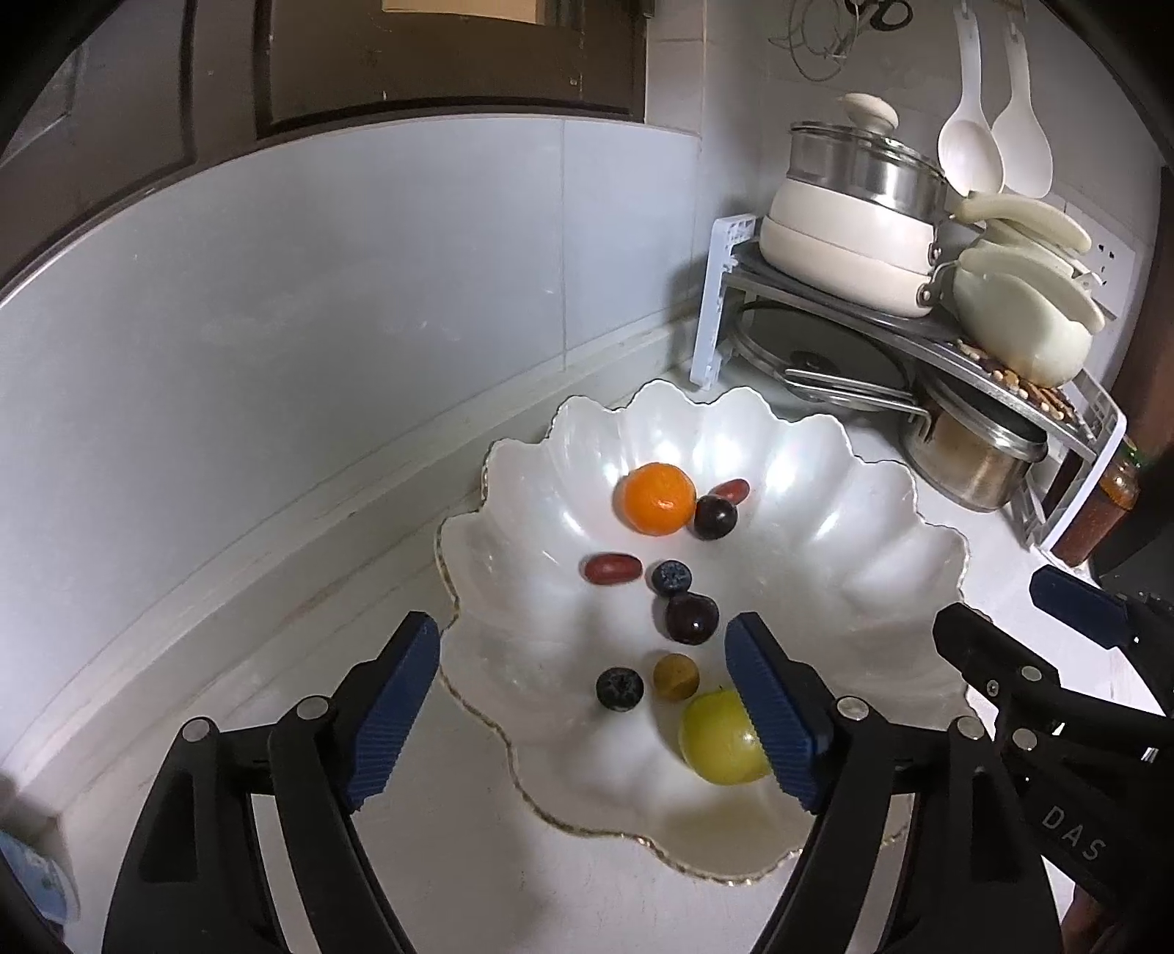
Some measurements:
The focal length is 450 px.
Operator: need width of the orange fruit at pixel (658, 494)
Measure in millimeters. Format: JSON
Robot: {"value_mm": 45}
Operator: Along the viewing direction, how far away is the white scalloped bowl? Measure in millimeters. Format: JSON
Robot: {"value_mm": 259}
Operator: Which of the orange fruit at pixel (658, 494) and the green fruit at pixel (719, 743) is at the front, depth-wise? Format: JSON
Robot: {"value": "green fruit"}
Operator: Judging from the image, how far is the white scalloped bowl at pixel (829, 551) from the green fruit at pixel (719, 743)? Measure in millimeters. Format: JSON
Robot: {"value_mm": 165}
